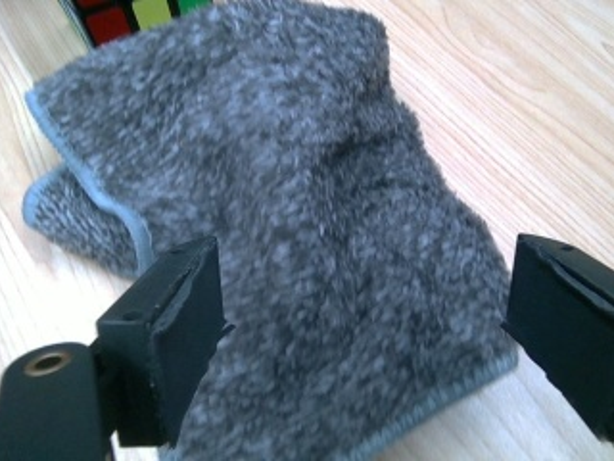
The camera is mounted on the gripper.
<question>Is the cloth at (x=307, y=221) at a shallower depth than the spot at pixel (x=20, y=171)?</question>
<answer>Yes.</answer>
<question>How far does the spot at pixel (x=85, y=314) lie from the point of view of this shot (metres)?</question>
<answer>0.147 m.</answer>
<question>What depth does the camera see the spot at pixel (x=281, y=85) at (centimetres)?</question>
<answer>14.5 cm.</answer>
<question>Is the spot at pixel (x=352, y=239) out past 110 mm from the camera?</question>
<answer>Yes.</answer>
